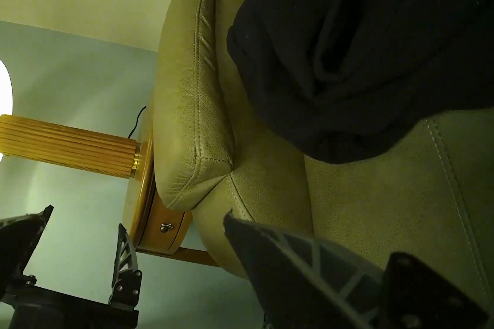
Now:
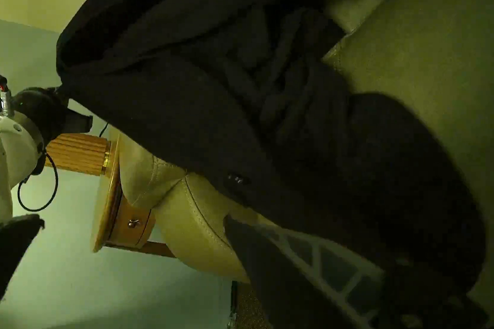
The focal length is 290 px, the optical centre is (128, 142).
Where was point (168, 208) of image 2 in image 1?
[210, 209]
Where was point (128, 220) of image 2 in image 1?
[159, 224]
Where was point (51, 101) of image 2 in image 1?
moved
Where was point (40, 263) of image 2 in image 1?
[67, 268]
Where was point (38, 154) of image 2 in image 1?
moved
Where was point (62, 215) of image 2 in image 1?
[89, 219]
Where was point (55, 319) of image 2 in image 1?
hidden
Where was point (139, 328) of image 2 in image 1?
out of view
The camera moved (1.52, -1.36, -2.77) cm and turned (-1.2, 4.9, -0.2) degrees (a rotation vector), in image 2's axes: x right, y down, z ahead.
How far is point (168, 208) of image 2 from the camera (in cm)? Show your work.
In image 1: (210, 209)
Lens distortion: small
Corrected for the turn = (210, 209) rotated by (1.2, -4.9, 0.2) degrees = (183, 202)
Parallax in x = 183 − 168 = 15 px
Pixels from centre = 183 − 128 = 55 px
Depth = (focal length × move right − pixels from centre × move ahead) ÷ parallax = (290 × 1.52 − 55 × (-2.77)) ÷ 15 = (440.8 − (-152.35)) ÷ 15 = 593.15 ÷ 15 = 39.5 cm
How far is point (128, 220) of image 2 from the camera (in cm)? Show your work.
In image 1: (159, 224)
Lens distortion: small
Corrected for the turn = (159, 224) rotated by (1.2, -4.9, 0.2) degrees = (134, 217)
Parallax in x = 134 − 128 = 6 px, too small to triangulate
Depth by eye ≈ 68.6 cm
